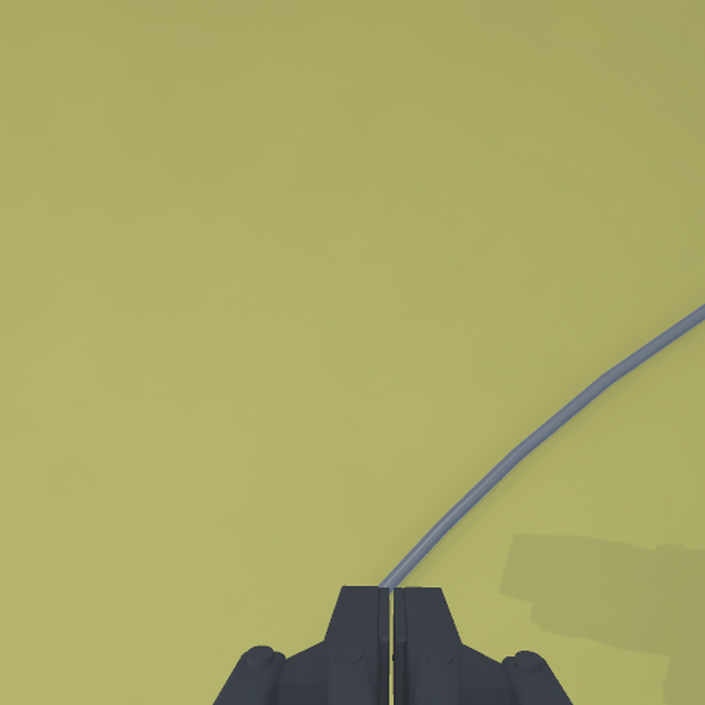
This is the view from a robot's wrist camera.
Which one is the hand closer to, the surface at x=416, y=498 or the surface at x=109, y=414?
[1] the surface at x=109, y=414
[2] the surface at x=416, y=498
Answer: 2
